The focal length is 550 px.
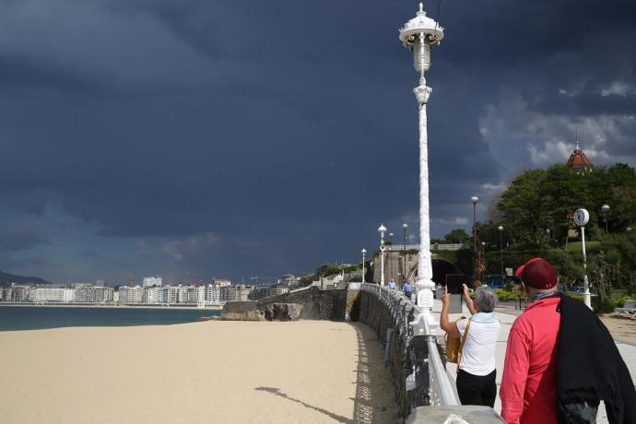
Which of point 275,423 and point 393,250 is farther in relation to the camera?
point 393,250

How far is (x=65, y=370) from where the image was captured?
18500 mm

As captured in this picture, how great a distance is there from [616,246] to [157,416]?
22404mm

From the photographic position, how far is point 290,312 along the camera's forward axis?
51.2 metres

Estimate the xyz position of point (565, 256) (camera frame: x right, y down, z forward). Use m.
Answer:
(14.16, 2.56, 31.67)

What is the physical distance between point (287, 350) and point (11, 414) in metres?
10.9

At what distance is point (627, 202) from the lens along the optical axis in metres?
60.9

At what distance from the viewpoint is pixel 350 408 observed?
467 inches

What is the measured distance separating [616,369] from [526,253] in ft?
225

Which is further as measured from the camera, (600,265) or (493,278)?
(493,278)

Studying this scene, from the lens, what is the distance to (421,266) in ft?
39.0

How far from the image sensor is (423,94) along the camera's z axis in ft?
42.5

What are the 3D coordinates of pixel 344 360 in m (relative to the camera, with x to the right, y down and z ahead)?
(0.89, 5.02, 18.67)

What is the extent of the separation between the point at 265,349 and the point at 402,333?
11.8 meters

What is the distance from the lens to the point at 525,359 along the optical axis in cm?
338

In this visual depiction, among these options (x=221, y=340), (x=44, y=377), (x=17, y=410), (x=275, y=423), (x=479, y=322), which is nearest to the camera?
(x=479, y=322)

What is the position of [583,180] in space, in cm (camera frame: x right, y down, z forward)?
(3419, -409, 7119)

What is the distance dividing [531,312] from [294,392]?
11.2m

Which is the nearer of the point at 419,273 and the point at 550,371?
the point at 550,371

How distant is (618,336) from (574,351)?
15.7m

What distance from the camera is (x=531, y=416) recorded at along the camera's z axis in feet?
11.2

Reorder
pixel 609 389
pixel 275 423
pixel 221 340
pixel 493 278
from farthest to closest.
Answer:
pixel 493 278 → pixel 221 340 → pixel 275 423 → pixel 609 389

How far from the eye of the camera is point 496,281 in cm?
6719
